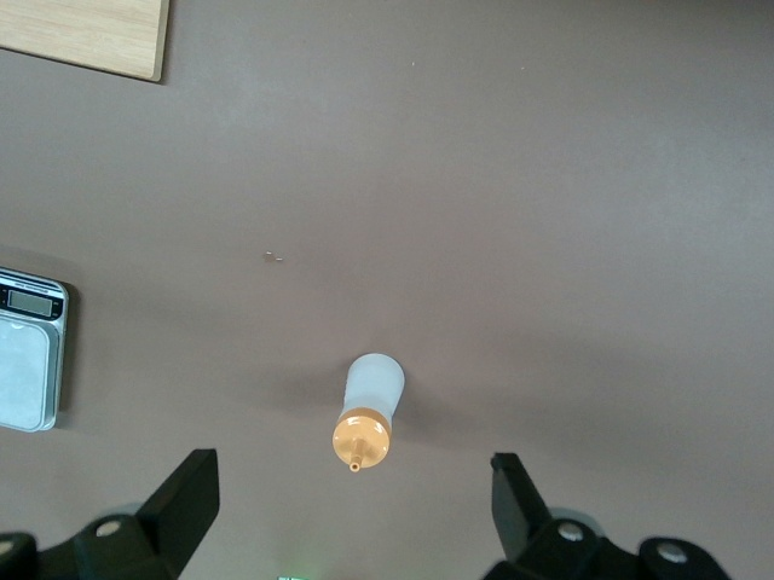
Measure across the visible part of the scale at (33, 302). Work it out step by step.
True size ≈ 19.8 cm
Edge pixels: (33, 276), (33, 430)
Size in pixels = 430 - 276 = 154 px
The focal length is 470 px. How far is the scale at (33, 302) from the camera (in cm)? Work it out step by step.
Depth = focal length · true size / size in pixels = 470 · 19.8 / 154 = 60.4 cm
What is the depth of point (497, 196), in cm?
53.5
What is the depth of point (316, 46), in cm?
51.5
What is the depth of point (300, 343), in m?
0.585
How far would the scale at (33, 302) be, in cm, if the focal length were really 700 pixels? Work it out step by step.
Depth = focal length · true size / size in pixels = 700 · 19.8 / 154 = 90.0 cm
